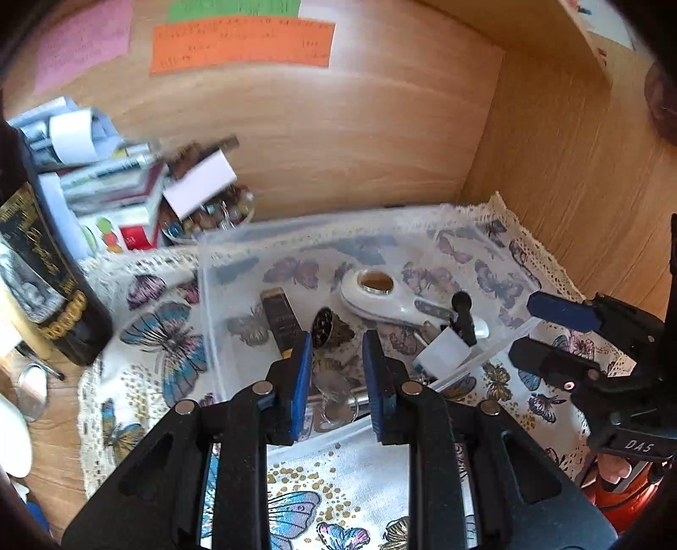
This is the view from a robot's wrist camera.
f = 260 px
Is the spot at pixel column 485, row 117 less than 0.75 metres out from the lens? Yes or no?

yes

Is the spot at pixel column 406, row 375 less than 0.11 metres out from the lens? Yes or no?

yes

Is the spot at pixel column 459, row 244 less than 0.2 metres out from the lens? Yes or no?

no

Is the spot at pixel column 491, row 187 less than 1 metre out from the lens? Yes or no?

yes

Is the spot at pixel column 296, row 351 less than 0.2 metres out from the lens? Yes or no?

yes

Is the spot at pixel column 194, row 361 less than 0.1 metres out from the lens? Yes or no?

no

